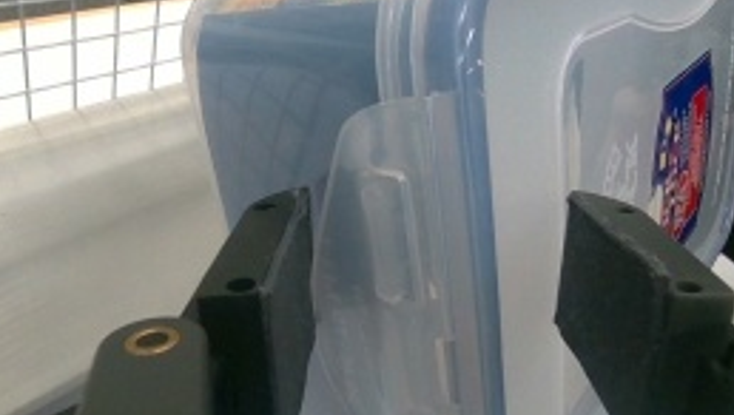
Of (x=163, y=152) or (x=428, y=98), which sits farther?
(x=163, y=152)

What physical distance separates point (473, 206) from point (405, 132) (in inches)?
0.64

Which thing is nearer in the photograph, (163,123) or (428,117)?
(428,117)

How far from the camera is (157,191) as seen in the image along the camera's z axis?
345 mm

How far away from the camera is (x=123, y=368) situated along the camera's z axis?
70 millimetres

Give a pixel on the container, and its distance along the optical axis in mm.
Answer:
(593, 98), 145 mm

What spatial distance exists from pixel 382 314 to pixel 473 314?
2.2 centimetres

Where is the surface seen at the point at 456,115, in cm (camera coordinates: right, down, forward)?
(1.4, -1.4, 9.6)

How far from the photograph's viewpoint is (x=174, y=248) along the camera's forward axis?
0.321 m

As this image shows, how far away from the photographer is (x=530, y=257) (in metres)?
0.120

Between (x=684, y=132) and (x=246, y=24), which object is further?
(x=684, y=132)

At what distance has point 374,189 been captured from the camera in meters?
0.108

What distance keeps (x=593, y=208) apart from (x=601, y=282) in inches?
0.55

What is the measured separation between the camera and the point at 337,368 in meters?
0.143

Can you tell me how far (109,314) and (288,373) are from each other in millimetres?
223

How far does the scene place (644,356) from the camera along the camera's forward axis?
0.080 meters

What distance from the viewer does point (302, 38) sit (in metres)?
0.115

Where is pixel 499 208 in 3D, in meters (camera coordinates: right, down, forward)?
(0.023, 0.000, 0.106)
